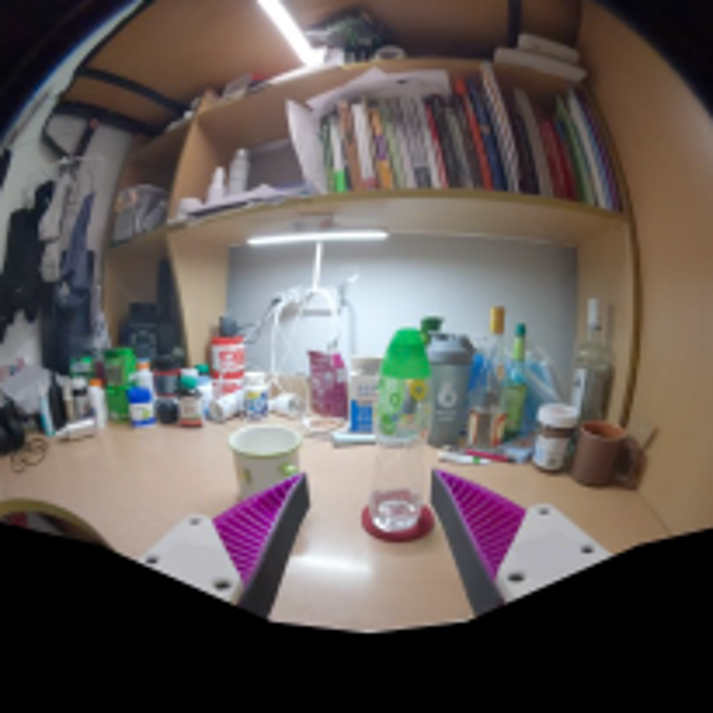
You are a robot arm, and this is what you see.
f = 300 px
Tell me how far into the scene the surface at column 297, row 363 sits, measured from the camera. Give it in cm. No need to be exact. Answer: 93 centimeters
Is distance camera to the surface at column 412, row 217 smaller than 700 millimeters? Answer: yes
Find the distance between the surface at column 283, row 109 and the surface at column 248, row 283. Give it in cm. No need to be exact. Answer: 56 centimeters
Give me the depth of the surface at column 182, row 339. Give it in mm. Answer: 732 millimeters
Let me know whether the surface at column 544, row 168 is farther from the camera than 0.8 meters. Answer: no
